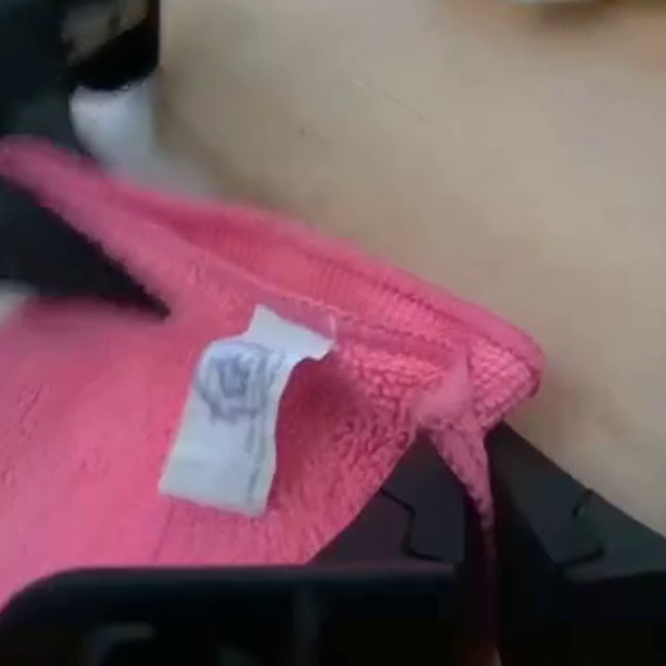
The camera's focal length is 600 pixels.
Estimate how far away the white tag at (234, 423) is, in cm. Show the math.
True span ~ 4.3 cm
Endpoints: (202, 503), (279, 317)
Apparent span = sqrt((279 - 202)**2 + (503 - 317)**2) = 201 px
Distance = focal length * true span / apparent span = 600 * 4.3 / 201 = 12.8 cm
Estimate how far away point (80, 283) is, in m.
0.155
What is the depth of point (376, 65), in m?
0.165
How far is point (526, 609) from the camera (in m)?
0.073
